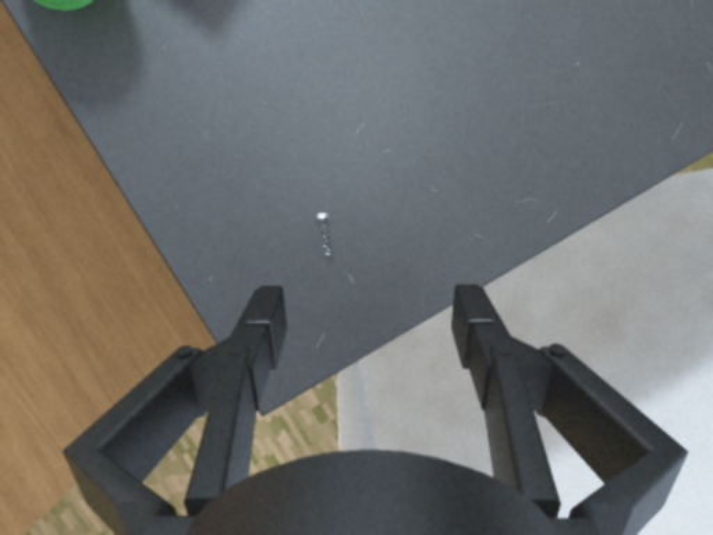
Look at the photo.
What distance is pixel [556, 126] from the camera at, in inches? 9.4 in
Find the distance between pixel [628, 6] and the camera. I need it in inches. 9.3 in
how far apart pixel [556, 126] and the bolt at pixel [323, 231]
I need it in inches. 5.3 in
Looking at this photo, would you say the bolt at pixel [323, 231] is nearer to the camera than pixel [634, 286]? Yes
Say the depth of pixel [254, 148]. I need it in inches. 9.1 in
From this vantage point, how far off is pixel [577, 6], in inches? 9.2 in
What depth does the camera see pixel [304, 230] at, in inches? 9.2 in
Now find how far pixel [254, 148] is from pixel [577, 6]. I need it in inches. 7.2 in
